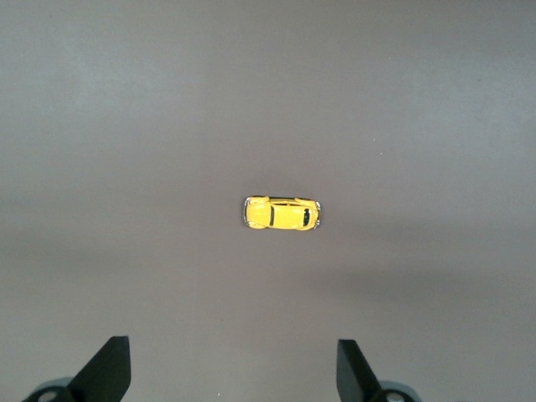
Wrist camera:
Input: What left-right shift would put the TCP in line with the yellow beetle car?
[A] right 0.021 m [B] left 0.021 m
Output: [A]
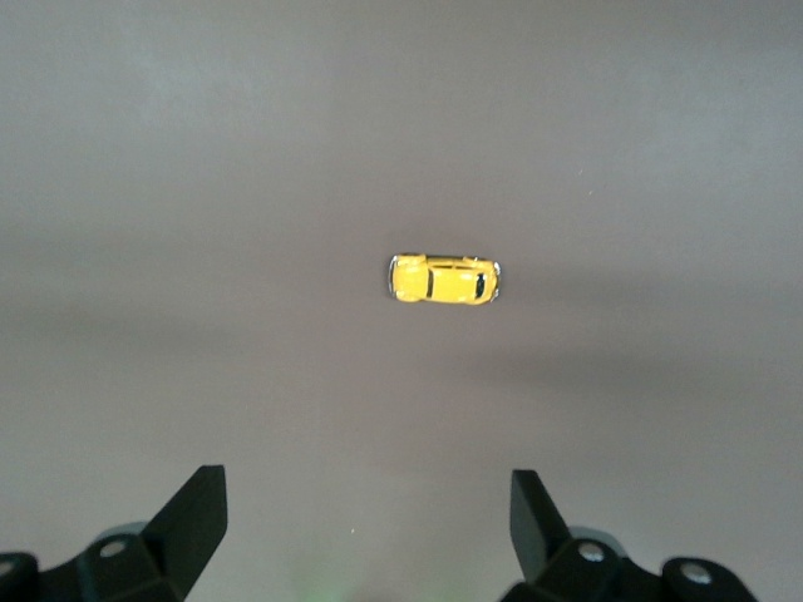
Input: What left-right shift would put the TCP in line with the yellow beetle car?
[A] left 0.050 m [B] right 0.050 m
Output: [B]
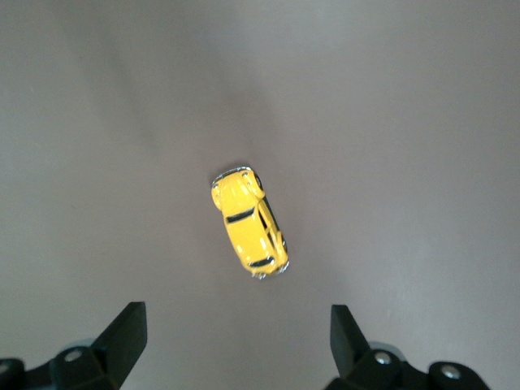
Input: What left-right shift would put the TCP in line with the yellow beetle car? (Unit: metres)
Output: Right 0.008 m.
